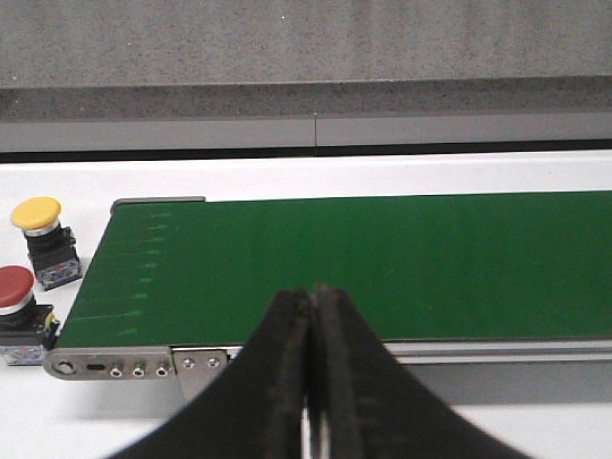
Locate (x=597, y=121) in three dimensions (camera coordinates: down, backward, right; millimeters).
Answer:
(-118, -607, 320)

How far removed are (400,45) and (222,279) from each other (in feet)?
1.253

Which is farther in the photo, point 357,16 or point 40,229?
point 357,16

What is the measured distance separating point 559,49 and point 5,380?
62.5cm

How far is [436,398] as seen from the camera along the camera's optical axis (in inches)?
3.04

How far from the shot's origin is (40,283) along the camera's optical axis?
49.6 centimetres

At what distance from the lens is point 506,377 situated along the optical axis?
413mm

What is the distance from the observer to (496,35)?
2.137 feet

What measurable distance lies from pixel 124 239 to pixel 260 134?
239mm

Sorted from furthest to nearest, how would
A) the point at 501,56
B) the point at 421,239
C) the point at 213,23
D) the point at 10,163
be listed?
1. the point at 213,23
2. the point at 10,163
3. the point at 501,56
4. the point at 421,239

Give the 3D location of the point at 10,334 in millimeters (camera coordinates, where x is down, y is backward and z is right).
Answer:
(75, -409, -212)

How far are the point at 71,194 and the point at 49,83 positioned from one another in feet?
0.391

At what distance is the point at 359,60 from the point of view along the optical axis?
0.609 meters

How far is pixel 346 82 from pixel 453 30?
0.189 metres

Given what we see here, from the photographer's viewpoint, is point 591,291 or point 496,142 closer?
point 591,291

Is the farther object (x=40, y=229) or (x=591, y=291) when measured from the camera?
(x=40, y=229)

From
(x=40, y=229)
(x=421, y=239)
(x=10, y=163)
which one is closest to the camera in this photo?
(x=421, y=239)

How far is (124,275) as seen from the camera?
40.6cm

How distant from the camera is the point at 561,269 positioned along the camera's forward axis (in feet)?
1.298

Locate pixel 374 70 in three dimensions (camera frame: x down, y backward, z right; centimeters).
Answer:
(-17.0, -58.9, 7.4)

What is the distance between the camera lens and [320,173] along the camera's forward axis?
61.3 cm

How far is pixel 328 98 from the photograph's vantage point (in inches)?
23.17

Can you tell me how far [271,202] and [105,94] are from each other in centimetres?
25.0
